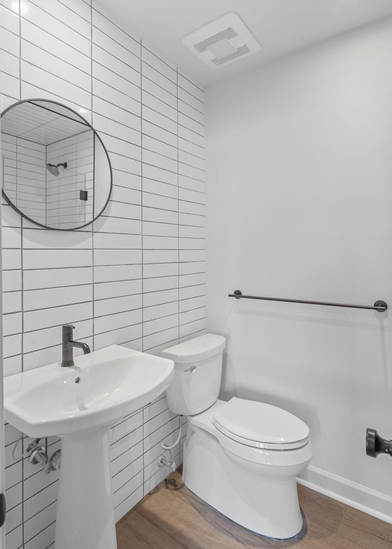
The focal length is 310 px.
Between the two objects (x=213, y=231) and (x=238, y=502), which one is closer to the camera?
(x=238, y=502)

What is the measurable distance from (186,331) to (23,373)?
102 centimetres

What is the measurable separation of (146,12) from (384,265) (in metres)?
1.68

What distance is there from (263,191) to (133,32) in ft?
3.58

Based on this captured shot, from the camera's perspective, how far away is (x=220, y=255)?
6.88 feet

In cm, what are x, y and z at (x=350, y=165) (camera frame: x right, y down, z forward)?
(80, -56, 161)

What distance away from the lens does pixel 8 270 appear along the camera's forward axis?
113 centimetres

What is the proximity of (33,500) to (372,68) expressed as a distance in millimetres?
2439

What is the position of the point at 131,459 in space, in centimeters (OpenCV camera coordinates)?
(-33, 96, 160)

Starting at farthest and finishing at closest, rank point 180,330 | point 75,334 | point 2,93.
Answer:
1. point 180,330
2. point 75,334
3. point 2,93

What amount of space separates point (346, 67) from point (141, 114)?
1093 millimetres

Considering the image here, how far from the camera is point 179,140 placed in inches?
75.8

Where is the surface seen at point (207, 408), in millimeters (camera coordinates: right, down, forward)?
(70, 783, 1805)

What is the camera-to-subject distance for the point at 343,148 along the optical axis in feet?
5.32

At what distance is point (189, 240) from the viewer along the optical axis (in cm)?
202

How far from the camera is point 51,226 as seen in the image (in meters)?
1.25

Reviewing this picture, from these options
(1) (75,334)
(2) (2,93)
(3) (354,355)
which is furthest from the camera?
(3) (354,355)

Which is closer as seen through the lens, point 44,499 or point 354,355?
point 44,499

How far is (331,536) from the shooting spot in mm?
1443

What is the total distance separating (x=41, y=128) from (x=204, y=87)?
1.34 m

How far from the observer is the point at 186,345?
184cm

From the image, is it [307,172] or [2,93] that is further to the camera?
[307,172]

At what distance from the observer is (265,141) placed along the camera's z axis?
1.88 metres
